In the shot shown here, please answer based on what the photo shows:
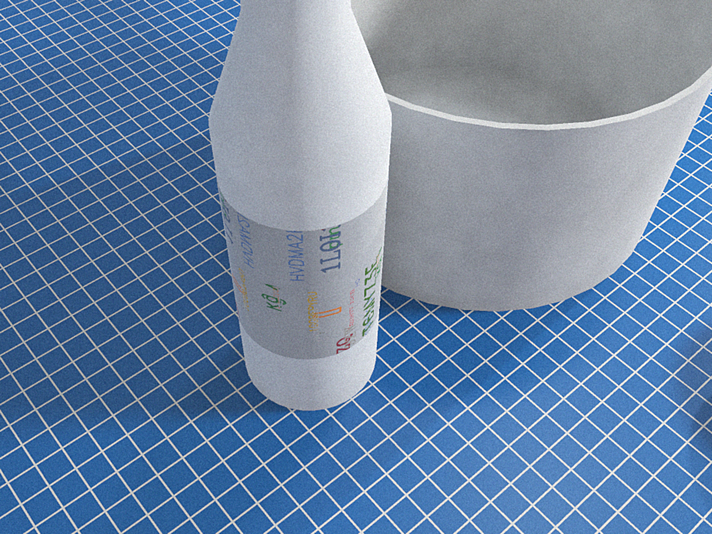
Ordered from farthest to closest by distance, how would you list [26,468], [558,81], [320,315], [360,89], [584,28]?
[558,81] → [584,28] → [26,468] → [320,315] → [360,89]

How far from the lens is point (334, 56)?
230 millimetres

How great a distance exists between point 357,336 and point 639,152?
13.5 cm

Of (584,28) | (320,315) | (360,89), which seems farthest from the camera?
(584,28)

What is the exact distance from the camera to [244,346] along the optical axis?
1.127 ft

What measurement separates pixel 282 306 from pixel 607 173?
0.464 feet

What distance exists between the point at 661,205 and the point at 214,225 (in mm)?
240

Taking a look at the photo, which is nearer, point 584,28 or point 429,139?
point 429,139

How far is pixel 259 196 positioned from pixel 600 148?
0.139 m

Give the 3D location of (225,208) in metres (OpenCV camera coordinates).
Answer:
(-0.045, -0.020, 0.276)

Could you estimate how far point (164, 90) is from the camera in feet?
1.613

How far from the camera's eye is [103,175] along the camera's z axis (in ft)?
1.452

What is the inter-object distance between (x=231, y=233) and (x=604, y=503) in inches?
7.28

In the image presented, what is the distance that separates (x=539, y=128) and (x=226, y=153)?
0.119 meters

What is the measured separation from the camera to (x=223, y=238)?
41.4 centimetres

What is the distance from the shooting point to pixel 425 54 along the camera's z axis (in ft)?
1.633

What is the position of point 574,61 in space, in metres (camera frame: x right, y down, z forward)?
(0.129, -0.122, 0.475)

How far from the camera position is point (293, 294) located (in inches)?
11.31

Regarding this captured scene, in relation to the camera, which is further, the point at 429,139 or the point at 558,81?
the point at 558,81

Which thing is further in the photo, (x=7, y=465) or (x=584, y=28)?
(x=584, y=28)

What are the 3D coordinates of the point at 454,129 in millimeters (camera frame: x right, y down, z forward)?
(37, -52, 303)

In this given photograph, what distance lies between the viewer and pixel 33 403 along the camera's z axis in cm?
34.9

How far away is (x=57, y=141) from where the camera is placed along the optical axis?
460 mm
